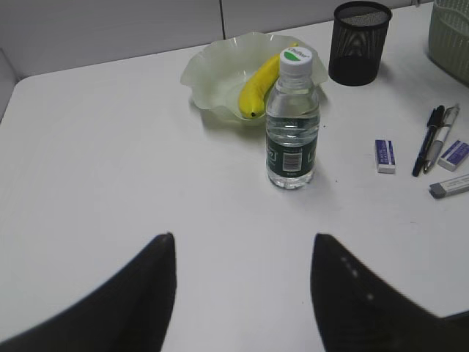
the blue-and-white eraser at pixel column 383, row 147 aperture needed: 2.2 cm.
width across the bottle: 5.5 cm.
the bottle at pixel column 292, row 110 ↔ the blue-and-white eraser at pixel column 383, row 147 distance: 18.0 cm.
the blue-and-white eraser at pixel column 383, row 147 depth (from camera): 46.7 cm.
